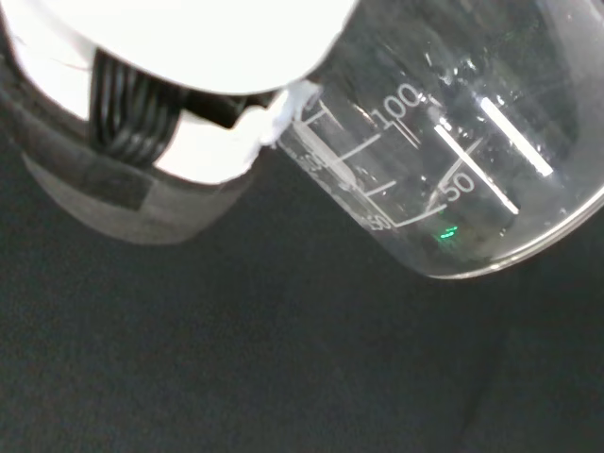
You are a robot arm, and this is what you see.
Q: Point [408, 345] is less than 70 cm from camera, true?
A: yes
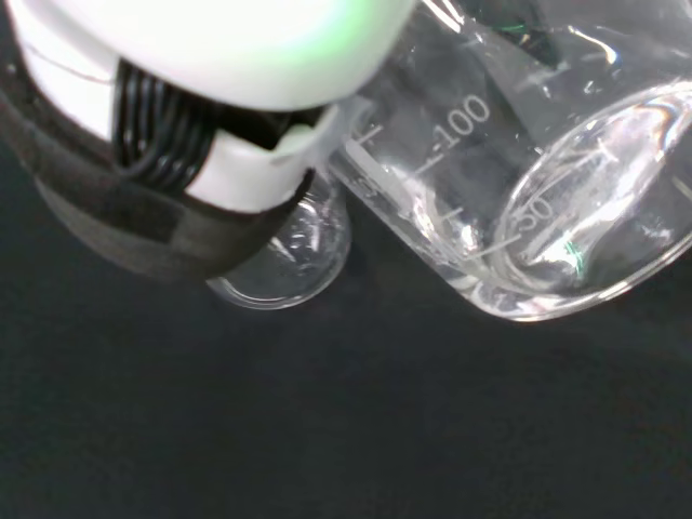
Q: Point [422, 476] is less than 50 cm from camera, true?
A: yes
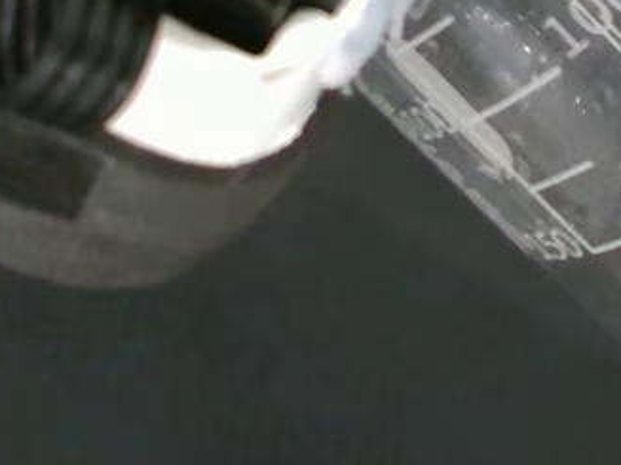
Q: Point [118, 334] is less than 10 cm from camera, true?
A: no
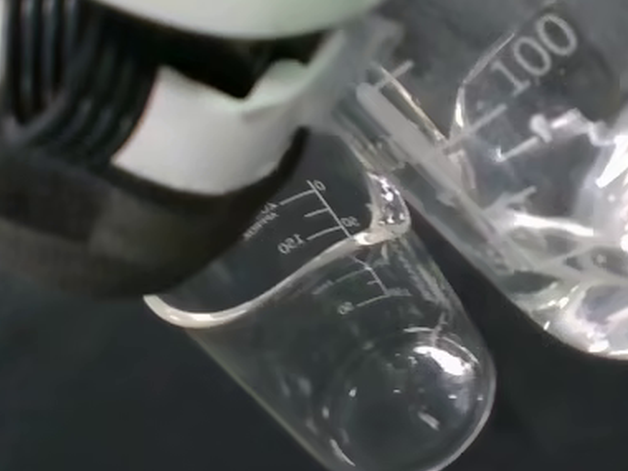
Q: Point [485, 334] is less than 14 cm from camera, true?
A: no
